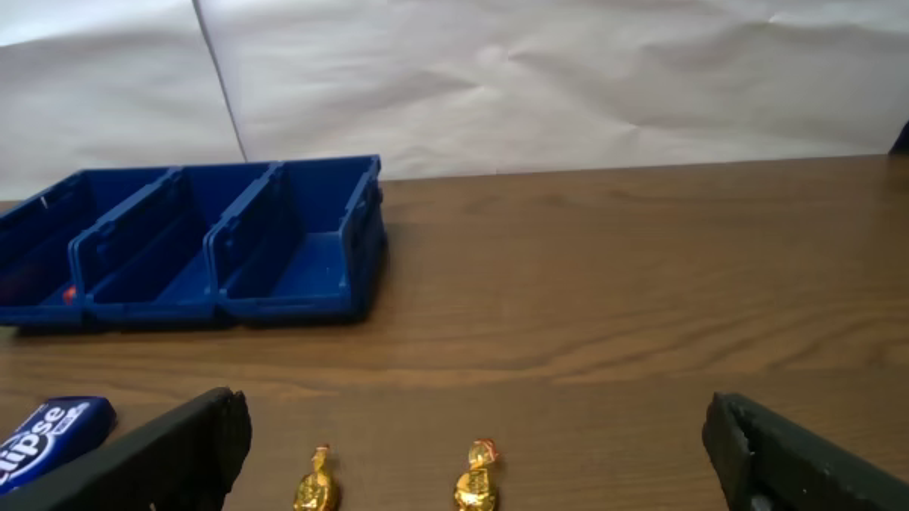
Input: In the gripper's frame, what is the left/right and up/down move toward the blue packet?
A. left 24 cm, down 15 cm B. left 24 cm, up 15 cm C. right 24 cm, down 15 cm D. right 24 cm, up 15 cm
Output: A
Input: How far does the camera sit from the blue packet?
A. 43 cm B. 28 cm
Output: B
